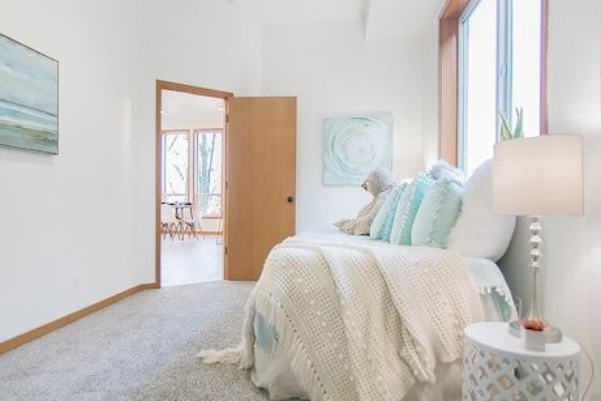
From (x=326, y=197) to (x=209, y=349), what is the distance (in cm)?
267

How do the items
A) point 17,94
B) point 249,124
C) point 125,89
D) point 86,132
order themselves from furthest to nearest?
point 249,124, point 125,89, point 86,132, point 17,94

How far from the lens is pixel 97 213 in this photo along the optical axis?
3.06 meters

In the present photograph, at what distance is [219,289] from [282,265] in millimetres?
2353

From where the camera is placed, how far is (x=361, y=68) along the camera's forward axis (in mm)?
4621

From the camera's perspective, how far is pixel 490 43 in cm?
303

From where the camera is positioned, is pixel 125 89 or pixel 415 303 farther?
pixel 125 89

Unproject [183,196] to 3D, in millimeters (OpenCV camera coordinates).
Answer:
(-2928, -96, 9732)

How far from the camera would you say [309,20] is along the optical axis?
4619 millimetres

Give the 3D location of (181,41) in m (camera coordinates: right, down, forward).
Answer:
(-1.22, -1.62, 4.03)

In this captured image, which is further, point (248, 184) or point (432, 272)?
point (248, 184)

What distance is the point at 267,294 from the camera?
1685 mm

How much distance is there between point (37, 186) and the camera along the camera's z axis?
242 centimetres

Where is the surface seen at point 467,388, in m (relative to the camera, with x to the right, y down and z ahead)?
(0.53, 0.61, 1.34)

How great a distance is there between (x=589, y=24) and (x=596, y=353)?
1.04 metres

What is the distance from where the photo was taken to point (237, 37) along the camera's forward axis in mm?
4451

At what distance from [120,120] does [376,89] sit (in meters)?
2.73

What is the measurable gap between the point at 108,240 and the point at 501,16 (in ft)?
10.8

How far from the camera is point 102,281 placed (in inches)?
123

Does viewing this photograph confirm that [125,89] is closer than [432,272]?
No

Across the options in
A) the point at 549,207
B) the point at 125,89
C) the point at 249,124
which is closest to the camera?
the point at 549,207

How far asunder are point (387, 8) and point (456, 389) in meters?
3.37

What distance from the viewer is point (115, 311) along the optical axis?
3.01m
